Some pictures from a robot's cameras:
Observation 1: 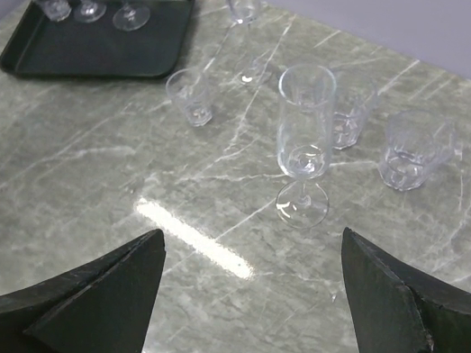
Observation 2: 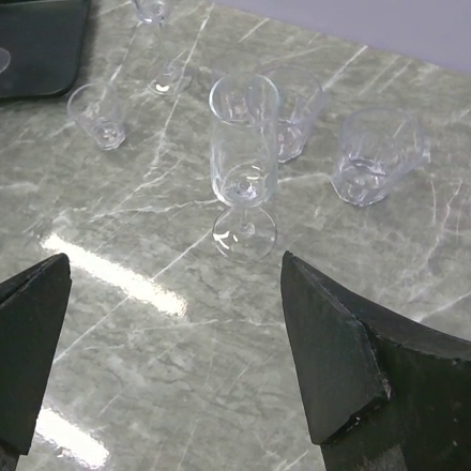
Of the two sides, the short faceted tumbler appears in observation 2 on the right.
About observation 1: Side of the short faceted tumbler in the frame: right.
